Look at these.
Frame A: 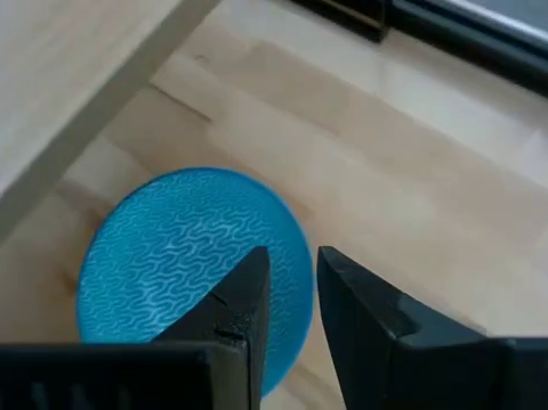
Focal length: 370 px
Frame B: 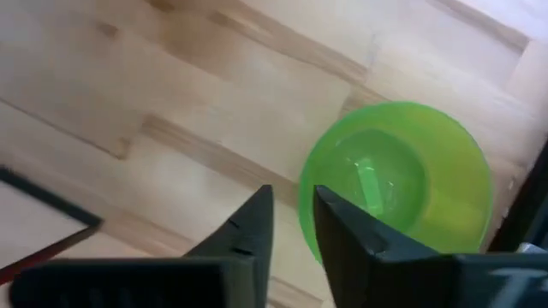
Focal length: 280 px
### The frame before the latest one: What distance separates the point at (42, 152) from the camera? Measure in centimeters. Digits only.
10.5

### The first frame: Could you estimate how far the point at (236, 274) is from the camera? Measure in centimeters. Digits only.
8.5

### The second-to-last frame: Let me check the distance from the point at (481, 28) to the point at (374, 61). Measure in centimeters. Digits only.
6.5

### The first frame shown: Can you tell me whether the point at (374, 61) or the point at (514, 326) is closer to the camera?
point at (514, 326)

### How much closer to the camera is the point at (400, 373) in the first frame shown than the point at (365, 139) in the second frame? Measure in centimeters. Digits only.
14.6

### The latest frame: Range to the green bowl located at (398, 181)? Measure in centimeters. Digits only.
21.0

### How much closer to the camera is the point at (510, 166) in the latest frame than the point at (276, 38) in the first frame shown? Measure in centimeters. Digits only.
7.3

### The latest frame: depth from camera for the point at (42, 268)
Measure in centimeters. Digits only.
3.4

